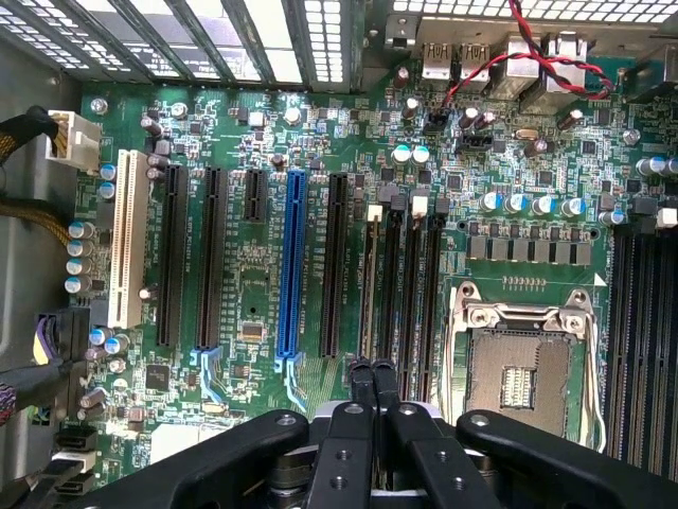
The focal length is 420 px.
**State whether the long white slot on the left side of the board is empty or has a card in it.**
The long white slot is empty.

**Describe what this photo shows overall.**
The photo looks into a metal computer case holding a large green circuit board with slots, capacitors and connectors. A black gripper reaches in from the bottom edge, and cables run along the left side. A twisted red and black wire is near the top right.

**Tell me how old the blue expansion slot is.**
I can't tell the age of the blue slot from this photo.

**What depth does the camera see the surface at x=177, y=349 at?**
0.212 meters

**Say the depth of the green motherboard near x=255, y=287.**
0.211 meters

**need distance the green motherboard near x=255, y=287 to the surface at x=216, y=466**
0.132 meters

